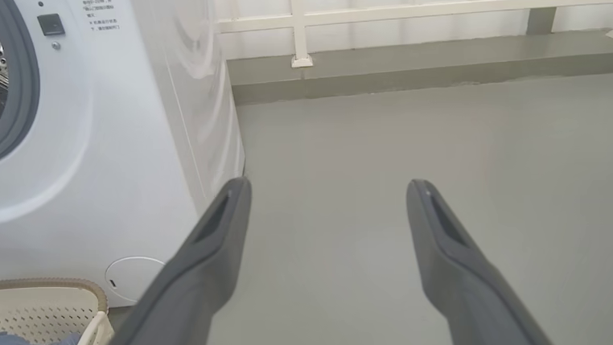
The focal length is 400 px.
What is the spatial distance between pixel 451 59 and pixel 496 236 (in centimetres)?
67.1

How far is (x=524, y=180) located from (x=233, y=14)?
2.947 ft

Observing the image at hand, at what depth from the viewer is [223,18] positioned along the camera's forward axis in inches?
45.44

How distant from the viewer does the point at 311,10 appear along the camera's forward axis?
3.879 feet

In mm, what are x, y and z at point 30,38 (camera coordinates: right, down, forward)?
(-286, -138, 398)

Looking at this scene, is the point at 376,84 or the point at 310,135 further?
the point at 376,84

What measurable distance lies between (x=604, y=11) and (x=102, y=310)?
5.294 feet

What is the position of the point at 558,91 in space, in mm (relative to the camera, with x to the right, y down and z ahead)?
(707, -225, 1071)

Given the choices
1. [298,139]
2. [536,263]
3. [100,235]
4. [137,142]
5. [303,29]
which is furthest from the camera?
[303,29]

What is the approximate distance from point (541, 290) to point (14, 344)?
2.287 feet

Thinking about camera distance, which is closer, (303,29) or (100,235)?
(100,235)

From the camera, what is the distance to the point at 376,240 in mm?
709

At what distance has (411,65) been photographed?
116.9 centimetres

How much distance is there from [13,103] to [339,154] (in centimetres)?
63.9

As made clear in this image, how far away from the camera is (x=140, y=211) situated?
1.683 feet

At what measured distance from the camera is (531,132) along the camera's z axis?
0.924 meters

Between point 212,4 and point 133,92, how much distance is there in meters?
0.365

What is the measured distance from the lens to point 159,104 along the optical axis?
0.430 metres

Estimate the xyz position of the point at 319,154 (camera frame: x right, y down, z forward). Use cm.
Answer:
(3.1, -4.3, 93.8)

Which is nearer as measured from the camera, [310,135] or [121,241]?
[121,241]

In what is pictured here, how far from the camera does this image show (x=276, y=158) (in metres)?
0.943

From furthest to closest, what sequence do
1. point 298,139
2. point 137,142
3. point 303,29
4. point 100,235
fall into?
point 303,29 → point 298,139 → point 100,235 → point 137,142

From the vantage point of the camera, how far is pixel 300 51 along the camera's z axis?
1.170 m
